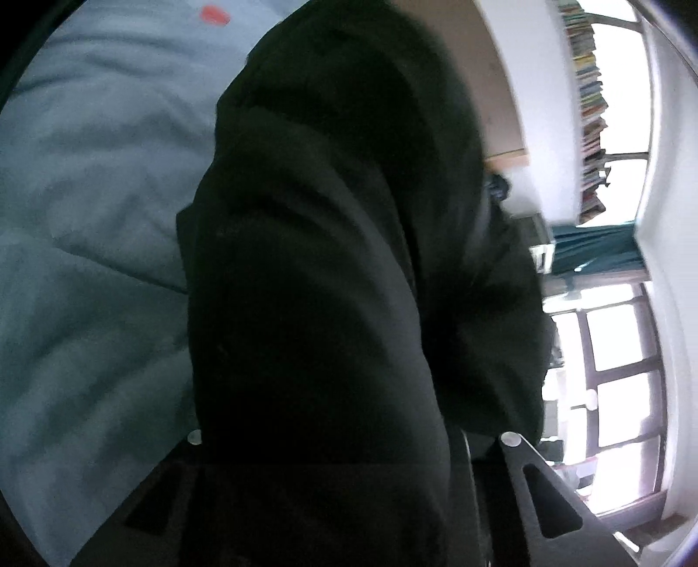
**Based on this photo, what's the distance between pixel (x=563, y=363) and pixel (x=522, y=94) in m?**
1.85 m

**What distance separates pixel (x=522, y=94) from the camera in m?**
0.87 m

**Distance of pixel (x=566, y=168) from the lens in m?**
1.17 m

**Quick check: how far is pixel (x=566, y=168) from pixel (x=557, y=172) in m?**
0.07 m

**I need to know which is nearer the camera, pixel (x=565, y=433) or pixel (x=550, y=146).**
pixel (x=550, y=146)

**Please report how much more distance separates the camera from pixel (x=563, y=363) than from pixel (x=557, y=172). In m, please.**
0.32 m

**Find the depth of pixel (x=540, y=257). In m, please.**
1.54 m

